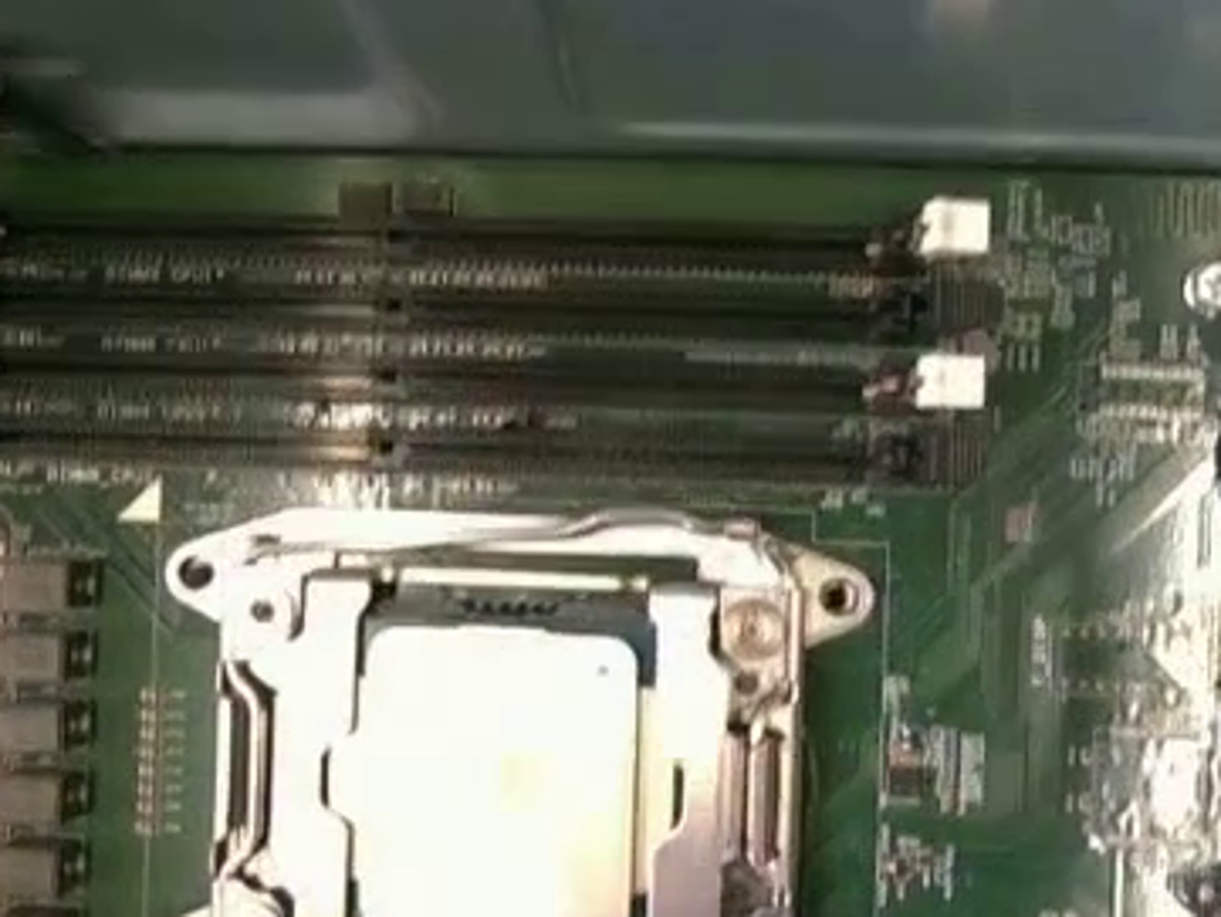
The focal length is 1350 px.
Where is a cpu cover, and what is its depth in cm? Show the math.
Position in the image: (515, 560)
Opposite edges: (213, 770), (795, 777)
Span in pixels = √((795 − 213)² + (777 − 770)²) = 582 px
Real span ≈ 8.3 cm
Distance from the camera = focal length × real span ÷ span in pixels = 1350 × 8.3 ÷ 582 = 19.3 cm
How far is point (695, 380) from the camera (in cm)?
19.3
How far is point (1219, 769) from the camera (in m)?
0.191
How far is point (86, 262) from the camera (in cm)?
19.7
